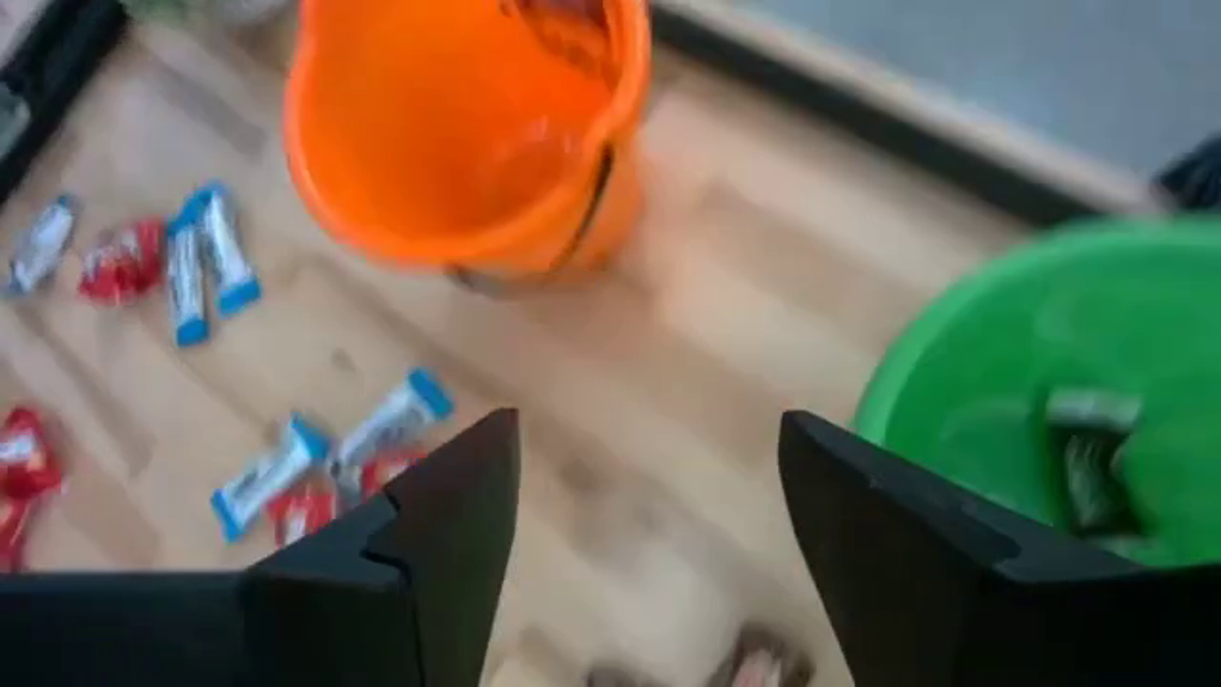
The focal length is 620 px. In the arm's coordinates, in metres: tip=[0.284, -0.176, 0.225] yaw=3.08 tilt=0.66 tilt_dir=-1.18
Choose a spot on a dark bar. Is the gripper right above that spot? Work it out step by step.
Dark bar: pixel (1094, 458)
Going straight down, the gripper lands at: (770, 470)
Error right in the image ≈ 0.141 m
Error up in the image ≈ 0.004 m
Image right, in the arm's axes = (cos(yaw), sin(yaw)) = (cos(3.08), sin(3.08)) = (-0.998, 0.062)
Image up, in the arm's axes = (-sin(yaw), cos(yaw)) = (-0.062, -0.998)
Move = error right × image right + error up × image up = 0.141 × (-0.998, 0.062) + 0.004 × (-0.062, -0.998) = (-0.141, 0.005) m
Goal = tip + move = (0.284, -0.176) + (-0.141, 0.005) = (0.143, -0.171) m
Distance to move = √((-0.141)² + 0.005²) = 0.141 m
Lined up (within 0.02 m)? 0.141 ≥ 0.02, so no
